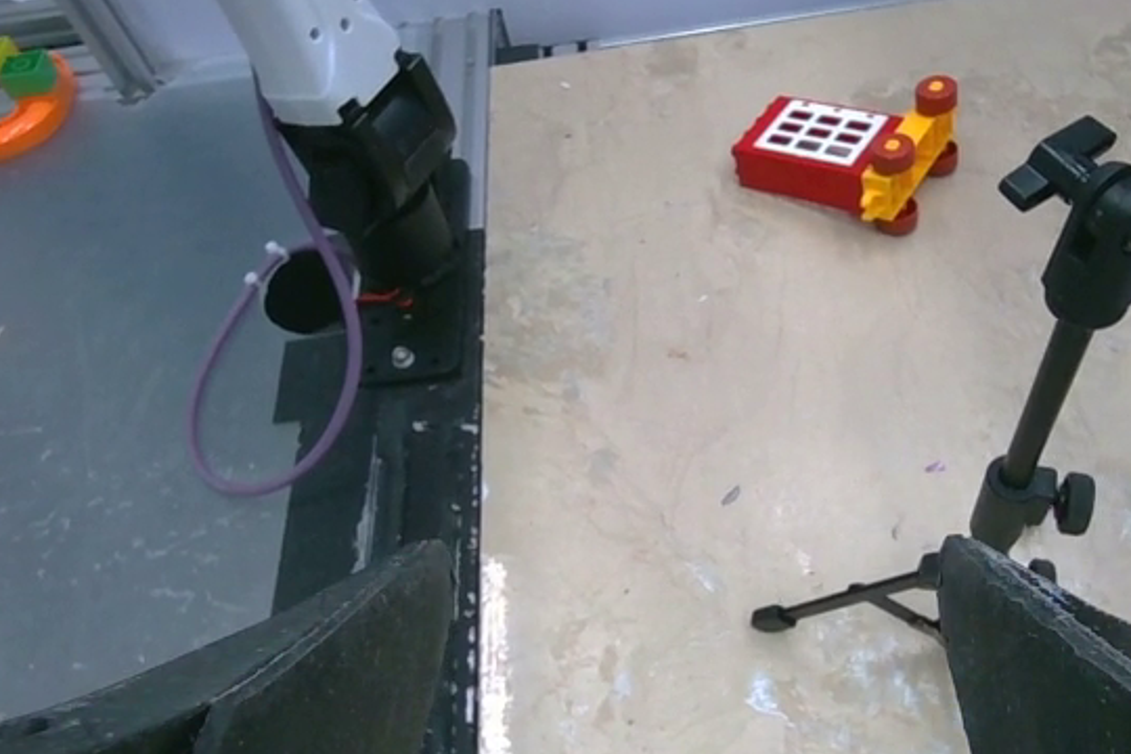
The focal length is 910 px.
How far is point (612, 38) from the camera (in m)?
0.792
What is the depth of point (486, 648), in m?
0.468
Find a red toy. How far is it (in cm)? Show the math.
Pixel: (845, 158)
Edge pixels: (741, 180), (957, 150)
Span in pixels = √((957 − 741)² + (180 − 150)²) = 218 px
Actual span ≈ 14.8 cm
Depth = focal length × actual span ÷ span in pixels = 910 × 14.8 ÷ 218 = 61.8 cm
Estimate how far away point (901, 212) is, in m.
0.593
